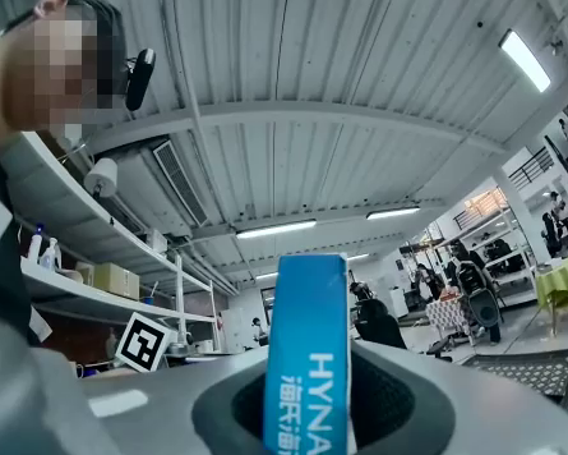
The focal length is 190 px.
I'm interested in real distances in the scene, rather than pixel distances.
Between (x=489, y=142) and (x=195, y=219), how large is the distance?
4465mm

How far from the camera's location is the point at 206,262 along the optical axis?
3351mm

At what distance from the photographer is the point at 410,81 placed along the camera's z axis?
4.529 ft

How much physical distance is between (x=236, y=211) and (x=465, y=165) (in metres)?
4.129

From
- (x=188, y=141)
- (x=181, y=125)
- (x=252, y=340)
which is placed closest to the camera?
(x=181, y=125)

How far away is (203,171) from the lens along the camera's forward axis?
2.135 metres

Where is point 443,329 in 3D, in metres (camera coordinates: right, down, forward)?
(2.630, 1.713, 2.256)

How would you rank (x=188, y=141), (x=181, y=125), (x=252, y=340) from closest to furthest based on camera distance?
1. (x=181, y=125)
2. (x=188, y=141)
3. (x=252, y=340)

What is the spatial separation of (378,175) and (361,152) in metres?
0.644

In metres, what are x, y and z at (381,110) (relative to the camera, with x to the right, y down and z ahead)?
(0.924, -1.226, 1.655)

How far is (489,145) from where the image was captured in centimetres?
185.2

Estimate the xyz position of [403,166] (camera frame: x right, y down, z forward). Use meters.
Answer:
(1.796, -0.986, 2.542)

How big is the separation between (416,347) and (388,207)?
108.98 inches

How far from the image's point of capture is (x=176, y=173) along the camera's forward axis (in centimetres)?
174.9

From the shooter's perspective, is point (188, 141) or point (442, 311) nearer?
point (188, 141)

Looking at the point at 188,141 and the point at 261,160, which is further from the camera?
the point at 261,160

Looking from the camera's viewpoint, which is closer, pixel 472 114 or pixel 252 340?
pixel 472 114

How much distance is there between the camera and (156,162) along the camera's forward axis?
1.634 metres

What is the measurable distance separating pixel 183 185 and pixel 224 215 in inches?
32.83

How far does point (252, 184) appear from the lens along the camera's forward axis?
2.481 meters

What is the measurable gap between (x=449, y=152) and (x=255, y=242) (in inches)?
145.82

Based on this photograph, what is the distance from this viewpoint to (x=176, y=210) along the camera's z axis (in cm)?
215.0

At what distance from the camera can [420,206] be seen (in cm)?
342.5
